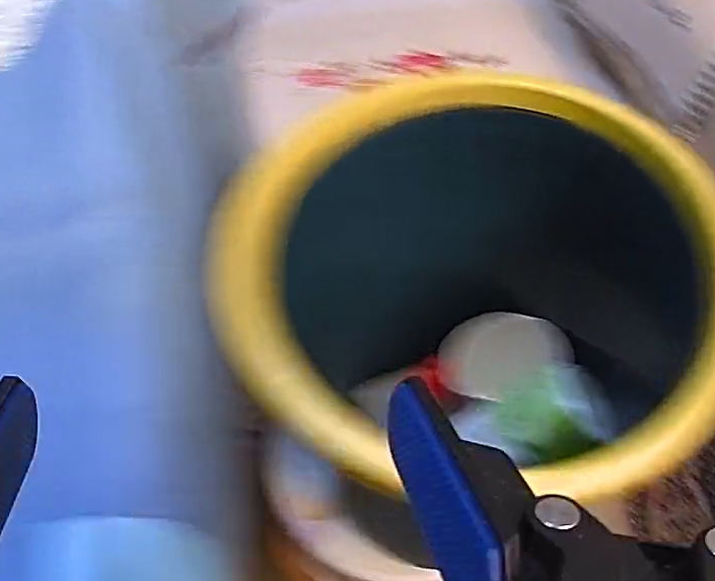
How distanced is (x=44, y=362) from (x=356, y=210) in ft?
0.681

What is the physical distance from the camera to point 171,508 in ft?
0.511

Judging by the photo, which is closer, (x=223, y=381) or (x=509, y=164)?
(x=223, y=381)

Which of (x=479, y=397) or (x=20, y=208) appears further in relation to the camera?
(x=479, y=397)

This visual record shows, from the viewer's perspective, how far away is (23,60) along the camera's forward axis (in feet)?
0.932

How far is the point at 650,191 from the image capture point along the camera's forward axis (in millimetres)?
291

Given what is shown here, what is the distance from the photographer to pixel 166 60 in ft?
1.059

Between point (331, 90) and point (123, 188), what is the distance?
96.3 centimetres

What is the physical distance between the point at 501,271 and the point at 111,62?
0.878 feet

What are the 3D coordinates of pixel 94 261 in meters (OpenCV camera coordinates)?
(-0.088, -0.009, 0.198)

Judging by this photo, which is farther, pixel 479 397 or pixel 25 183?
pixel 479 397

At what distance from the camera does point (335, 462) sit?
19.8 cm

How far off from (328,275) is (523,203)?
0.404 ft

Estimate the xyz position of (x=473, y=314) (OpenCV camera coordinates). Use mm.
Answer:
(81, 17, 428)

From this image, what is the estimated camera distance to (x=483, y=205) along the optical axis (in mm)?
368

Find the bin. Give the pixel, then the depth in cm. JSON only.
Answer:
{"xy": [245, 318], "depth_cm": 23.2}

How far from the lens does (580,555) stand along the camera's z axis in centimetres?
7.4

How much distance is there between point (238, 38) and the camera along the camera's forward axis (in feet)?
1.753
